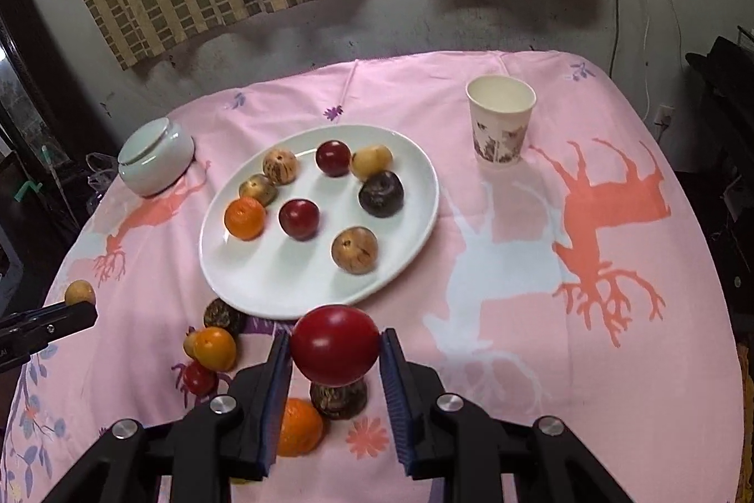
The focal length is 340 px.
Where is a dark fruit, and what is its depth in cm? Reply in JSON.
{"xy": [380, 195], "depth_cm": 32.6}
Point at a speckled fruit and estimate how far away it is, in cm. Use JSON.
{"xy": [356, 247], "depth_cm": 28.6}
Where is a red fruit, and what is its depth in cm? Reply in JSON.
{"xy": [300, 215], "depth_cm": 32.7}
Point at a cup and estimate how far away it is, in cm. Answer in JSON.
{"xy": [501, 102], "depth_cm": 31.1}
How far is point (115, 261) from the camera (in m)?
0.44
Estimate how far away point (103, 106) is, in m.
1.19
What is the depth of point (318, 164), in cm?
38.6
